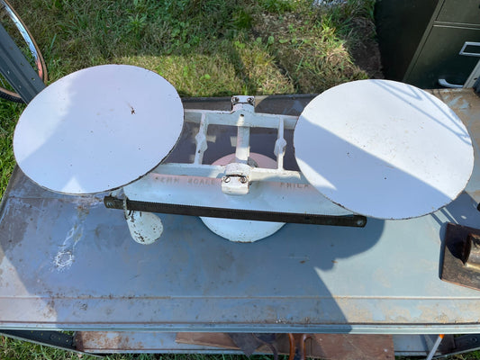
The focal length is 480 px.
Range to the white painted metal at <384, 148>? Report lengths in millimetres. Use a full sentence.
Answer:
The white painted metal at <384, 148> is at a depth of 643 mm.
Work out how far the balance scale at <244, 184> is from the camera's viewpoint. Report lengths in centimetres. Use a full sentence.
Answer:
In camera coordinates, the balance scale at <244, 184> has a depth of 64.8 cm.
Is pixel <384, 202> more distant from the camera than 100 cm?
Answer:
nope
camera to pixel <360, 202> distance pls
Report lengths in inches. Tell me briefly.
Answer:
Pixel <360, 202> lies at roughly 24.1 in from the camera.
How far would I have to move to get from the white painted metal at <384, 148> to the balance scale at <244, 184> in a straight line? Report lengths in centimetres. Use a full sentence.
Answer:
The distance from the white painted metal at <384, 148> to the balance scale at <244, 184> is 19.2 cm.
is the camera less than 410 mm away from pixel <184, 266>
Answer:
nope
